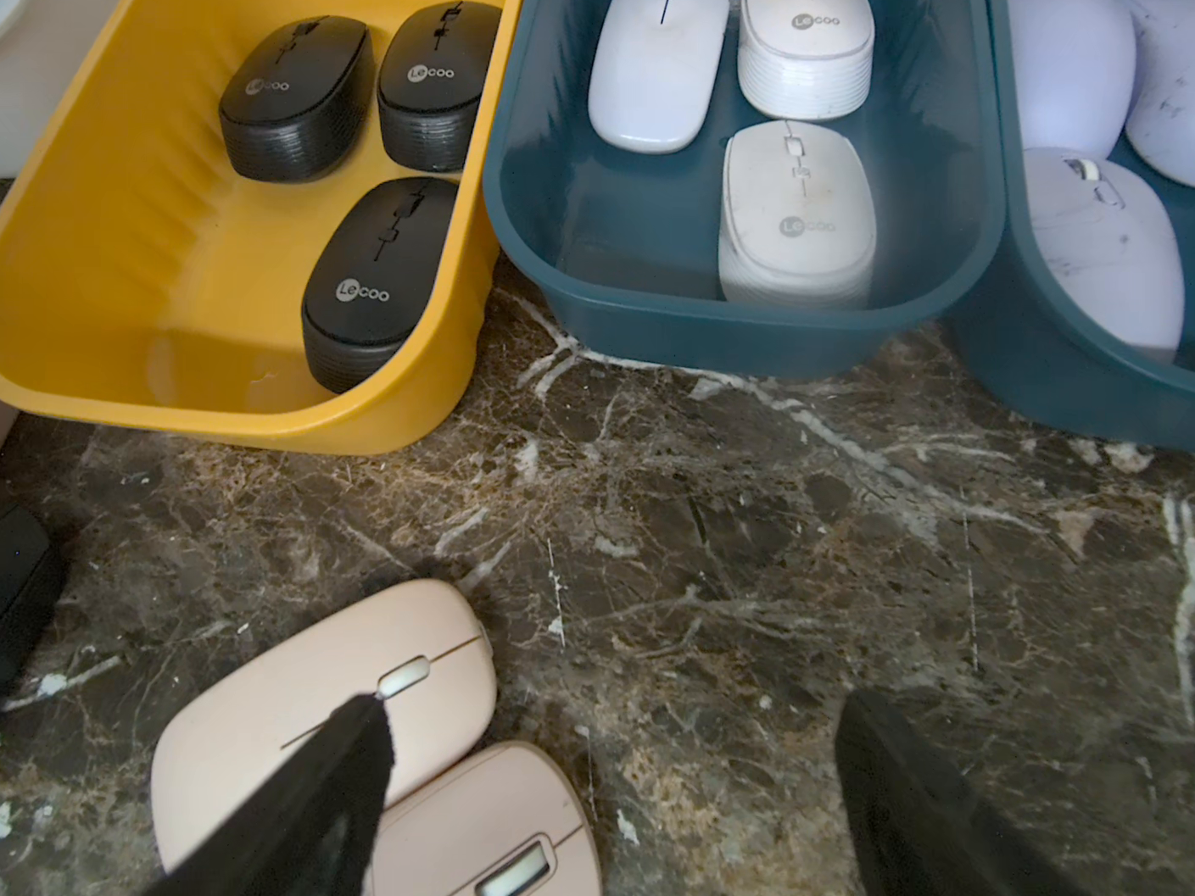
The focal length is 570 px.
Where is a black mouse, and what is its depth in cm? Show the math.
Pixel: (376, 268)
Opposite edges: (321, 384), (424, 178)
Span in pixels = sqrt((424 - 321)^2 + (384 - 178)^2) = 230 px
Actual span: about 9.0 cm
Distance from the camera = focal length * actual span / span in pixels = 570 * 9.0 / 230 = 22.3 cm
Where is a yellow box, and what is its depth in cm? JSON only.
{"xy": [144, 261], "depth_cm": 24.1}
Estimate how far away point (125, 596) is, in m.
0.213
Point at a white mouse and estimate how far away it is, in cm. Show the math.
Pixel: (658, 49)
Opposite edges: (599, 40), (717, 67)
Span in pixels = sqrt((717 - 599)^2 + (67 - 40)^2) = 121 px
Actual span: about 5.5 cm
Distance from the camera = focal length * actual span / span in pixels = 570 * 5.5 / 121 = 25.9 cm
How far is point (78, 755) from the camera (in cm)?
19.5
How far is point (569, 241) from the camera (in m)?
0.252
